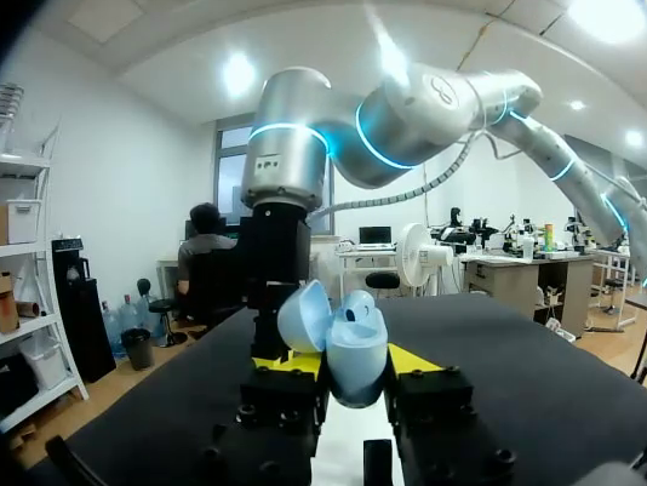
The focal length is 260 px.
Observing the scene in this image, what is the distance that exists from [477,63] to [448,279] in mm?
2160

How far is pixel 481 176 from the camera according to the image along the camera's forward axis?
2.421m

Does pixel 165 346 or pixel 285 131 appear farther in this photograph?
pixel 165 346

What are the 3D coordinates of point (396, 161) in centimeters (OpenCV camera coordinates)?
(8.3, -9.5, 27.8)

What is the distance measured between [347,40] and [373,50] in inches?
10.43

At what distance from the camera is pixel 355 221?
2839 mm

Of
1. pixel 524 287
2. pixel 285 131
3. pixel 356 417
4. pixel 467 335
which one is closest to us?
pixel 356 417

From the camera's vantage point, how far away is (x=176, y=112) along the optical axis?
245.3 cm

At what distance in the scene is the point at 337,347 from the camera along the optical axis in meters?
0.101

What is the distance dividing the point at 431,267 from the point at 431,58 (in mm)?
1949

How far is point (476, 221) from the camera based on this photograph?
1553 millimetres

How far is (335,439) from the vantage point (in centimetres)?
18.1

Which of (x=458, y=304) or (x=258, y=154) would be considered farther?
(x=458, y=304)

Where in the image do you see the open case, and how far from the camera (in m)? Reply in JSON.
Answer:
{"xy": [353, 344], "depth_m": 0.099}

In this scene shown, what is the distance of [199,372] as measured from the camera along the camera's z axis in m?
0.310

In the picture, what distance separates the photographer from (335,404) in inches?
9.39

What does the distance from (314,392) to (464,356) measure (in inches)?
13.00

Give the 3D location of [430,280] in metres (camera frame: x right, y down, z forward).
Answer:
(0.526, 0.185, 1.170)
